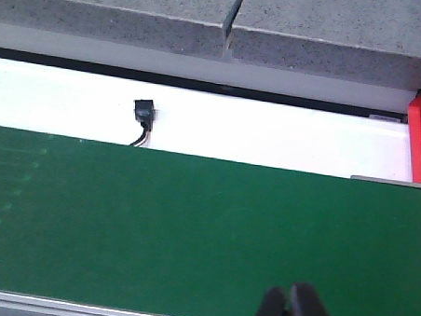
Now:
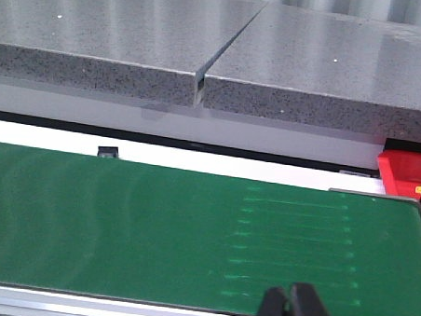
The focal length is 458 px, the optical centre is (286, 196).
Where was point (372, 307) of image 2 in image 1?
out of view
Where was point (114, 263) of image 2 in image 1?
[161, 276]
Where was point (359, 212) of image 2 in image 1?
[377, 204]
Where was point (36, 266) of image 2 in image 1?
[99, 281]
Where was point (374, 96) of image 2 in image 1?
[410, 44]
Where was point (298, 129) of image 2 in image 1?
[328, 76]
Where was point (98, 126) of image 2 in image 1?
[131, 69]
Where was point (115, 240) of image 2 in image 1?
[160, 249]
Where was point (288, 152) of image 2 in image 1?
[318, 96]
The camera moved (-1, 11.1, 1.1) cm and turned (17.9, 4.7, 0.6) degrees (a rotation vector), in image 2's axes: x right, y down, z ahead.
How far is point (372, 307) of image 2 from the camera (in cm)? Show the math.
Same point in image 1: out of view, so can't triangulate
Estimated depth: about 26.4 cm
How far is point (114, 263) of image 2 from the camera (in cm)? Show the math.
Same point in image 1: (161, 276)
Lens distortion: small
Without the rotation = (161, 276) rotated by (-17.9, -4.7, -0.6) degrees = (104, 444)
Disparity in y = 444 - 263 = 181 px
Pixels from centre = 444 - 196 = 248 px
Depth = (focal length * move down - pixels from centre * move ahead) / disparity = (458 * 11.1 - 248 * 1.1) / 181 = (5083.8 - 272.8) / 181 = 4811 / 181 = 26.6 cm
